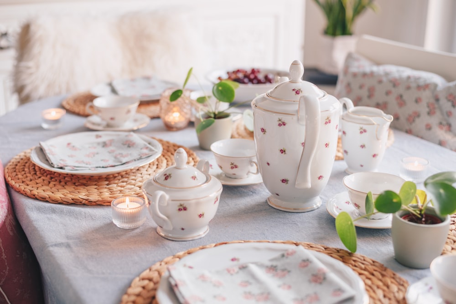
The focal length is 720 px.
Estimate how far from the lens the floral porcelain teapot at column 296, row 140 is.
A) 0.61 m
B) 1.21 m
B
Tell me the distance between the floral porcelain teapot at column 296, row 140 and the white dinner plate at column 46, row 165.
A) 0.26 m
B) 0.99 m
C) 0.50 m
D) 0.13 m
C
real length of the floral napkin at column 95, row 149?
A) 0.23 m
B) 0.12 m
A
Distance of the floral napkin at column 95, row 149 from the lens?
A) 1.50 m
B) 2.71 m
A
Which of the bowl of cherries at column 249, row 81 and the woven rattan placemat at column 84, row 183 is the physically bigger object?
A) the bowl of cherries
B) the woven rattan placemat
B
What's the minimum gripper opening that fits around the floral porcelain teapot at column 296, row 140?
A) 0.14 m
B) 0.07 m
A
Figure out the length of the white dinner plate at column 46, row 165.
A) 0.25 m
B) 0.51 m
A
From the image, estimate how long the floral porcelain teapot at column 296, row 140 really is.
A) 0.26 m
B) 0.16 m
A
